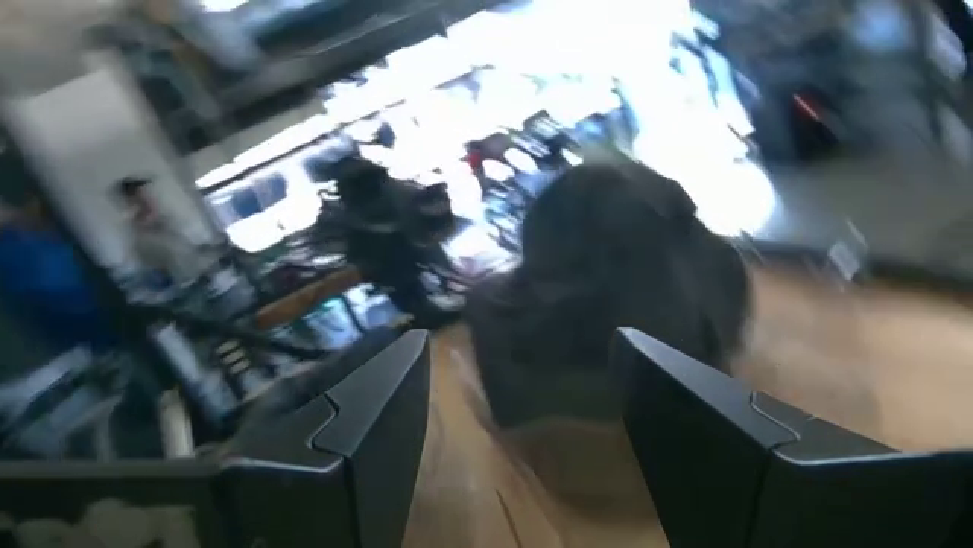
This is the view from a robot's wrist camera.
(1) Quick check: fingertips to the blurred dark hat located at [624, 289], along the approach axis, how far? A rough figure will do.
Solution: It's 7 inches.
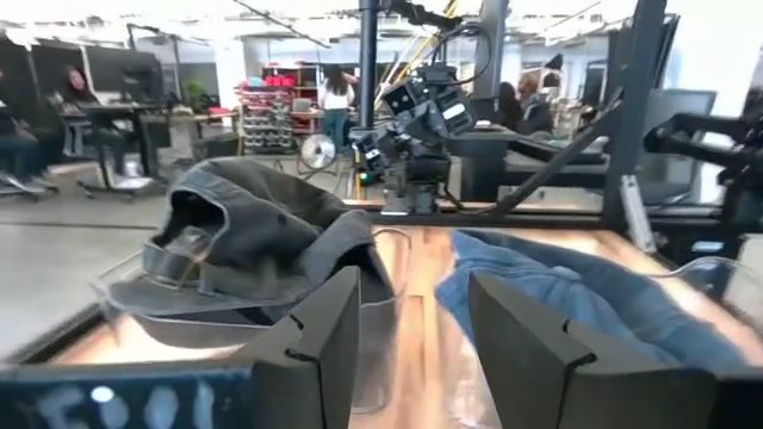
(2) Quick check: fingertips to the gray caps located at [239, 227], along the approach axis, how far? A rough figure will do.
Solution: It's 5 inches.
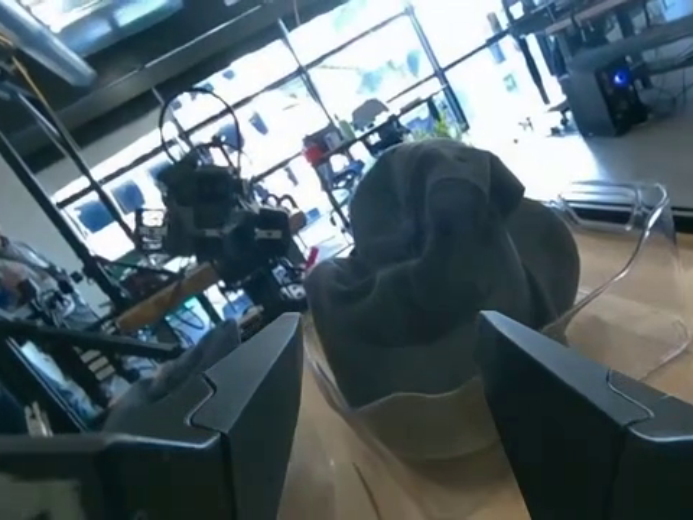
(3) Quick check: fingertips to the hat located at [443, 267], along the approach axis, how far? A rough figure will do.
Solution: It's 7 inches.
